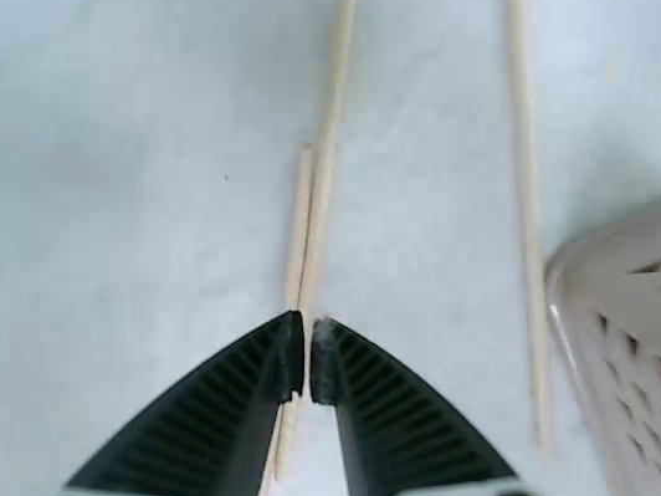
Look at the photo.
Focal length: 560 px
From where this photo was taken, how far away is the spot at pixel (615, 454)? Around 21.7cm.
How far is the spot at pixel (15, 214) away from the spot at pixel (589, 251)? Around 19.5cm.
From this vantage point, how far off is the spot at pixel (15, 214)? Around 18.4cm.
what depth is the spot at pixel (589, 251) at Around 20.0cm.
Depth estimate for the spot at pixel (26, 219), please. Around 18.5cm.
Checking: how far is the spot at pixel (516, 357) from the spot at pixel (615, 454)? Around 5.3cm.
